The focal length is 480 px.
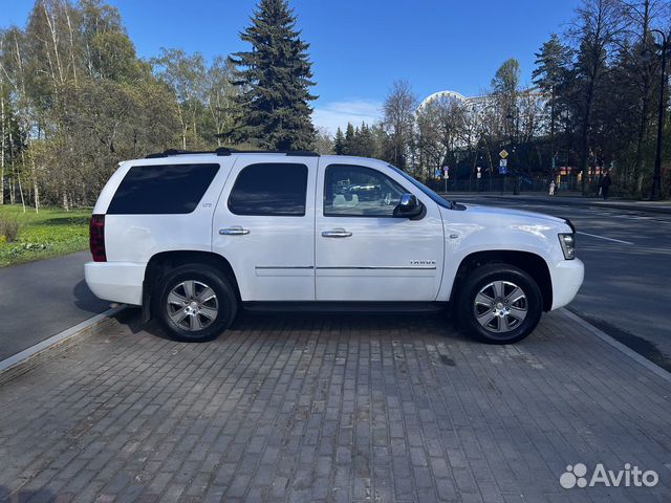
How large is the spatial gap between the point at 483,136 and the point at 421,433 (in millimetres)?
63868

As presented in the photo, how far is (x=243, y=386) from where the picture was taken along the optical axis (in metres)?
4.06

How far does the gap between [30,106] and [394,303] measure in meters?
49.0

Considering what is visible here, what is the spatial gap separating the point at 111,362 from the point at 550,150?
59241 millimetres

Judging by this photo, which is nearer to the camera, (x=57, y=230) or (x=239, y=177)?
(x=239, y=177)

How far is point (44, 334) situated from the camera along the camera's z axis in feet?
16.8

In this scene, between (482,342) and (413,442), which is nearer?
(413,442)

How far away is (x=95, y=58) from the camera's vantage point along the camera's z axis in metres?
44.0

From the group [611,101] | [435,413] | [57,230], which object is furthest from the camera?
[611,101]

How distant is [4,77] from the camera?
4288 cm

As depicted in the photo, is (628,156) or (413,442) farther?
(628,156)

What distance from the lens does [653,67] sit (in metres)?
30.9

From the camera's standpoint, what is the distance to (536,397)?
379cm

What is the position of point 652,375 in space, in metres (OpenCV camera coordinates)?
(2.78, 1.09, 4.18)

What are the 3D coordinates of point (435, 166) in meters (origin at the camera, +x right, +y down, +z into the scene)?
(15.36, -13.11, 73.12)

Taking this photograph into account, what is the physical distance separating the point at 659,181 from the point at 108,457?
34.4 m

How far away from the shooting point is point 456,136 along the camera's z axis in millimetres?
64875

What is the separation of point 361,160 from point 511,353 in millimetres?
2542

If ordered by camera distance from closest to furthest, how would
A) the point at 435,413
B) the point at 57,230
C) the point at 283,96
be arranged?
the point at 435,413 < the point at 57,230 < the point at 283,96

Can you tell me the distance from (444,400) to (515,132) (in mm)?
64173

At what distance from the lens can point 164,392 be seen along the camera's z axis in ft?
13.0

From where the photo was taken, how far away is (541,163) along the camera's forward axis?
61938 mm

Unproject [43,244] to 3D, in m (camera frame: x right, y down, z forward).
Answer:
(-7.52, -0.18, 12.27)
